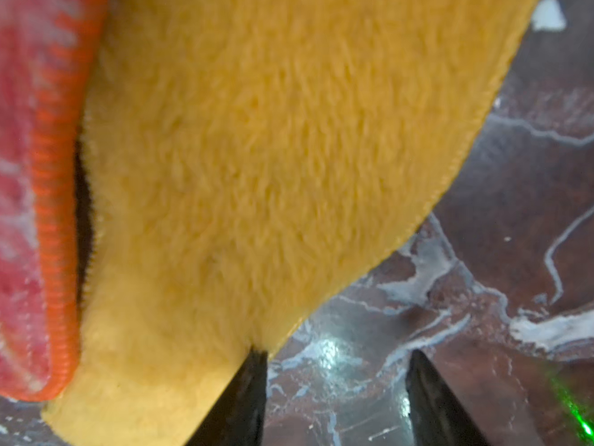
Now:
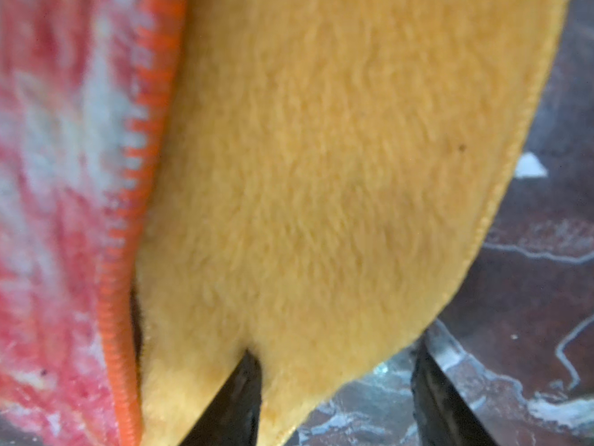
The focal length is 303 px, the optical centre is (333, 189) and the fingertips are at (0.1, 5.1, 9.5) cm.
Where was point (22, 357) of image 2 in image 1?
out of view
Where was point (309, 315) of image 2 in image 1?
[297, 201]
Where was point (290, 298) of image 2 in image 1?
[276, 178]
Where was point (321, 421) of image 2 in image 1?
[294, 352]
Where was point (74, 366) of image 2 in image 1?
out of view
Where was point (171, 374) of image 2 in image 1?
[125, 283]
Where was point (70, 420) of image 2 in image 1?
out of view
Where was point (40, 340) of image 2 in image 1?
out of view
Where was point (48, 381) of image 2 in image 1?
out of view
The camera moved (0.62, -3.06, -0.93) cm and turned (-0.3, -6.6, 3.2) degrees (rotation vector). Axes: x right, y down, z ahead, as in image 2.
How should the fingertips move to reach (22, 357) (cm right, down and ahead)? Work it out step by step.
Match in image 1: out of view, so can't triangulate
Depth ~ 8.9 cm
Right of the camera ~ -9.1 cm
Down from the camera ~ 4.6 cm
From the fingertips = (right, down, depth) - fingertips = (-9.1, 4.6, 8.9) - (0.1, 5.1, 9.5) = (-9.2, -0.5, -0.6) cm
Is that point where the fingertips would close? no
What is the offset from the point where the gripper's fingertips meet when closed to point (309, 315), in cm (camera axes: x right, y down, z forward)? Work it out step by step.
Match in image 1: (297, 201)
Lens distortion: small
Corrected for the turn = (297, 201) rotated by (0.3, 6.6, -3.2) degrees = (333, 200)
Disparity in y = 200 - 315 = -115 px
Pixels from centre = 200 - 189 = 11 px
Depth = (focal length * move down - pixels from centre * move ahead) / disparity = (303 * (-3.06) - 11 * (-0.93)) / (-115) = (-927.18 - (-10.23)) / (-115) = -916.95 / (-115) = 8.0 cm
Right of the camera ~ -0.6 cm
Down from the camera ~ 3.1 cm
From the fingertips = (right, down, depth) - fingertips = (-0.6, 3.1, 8.0) - (0.1, 5.1, 9.5) = (-0.7, -2.0, -1.5) cm
Is that point where the fingertips would close? no
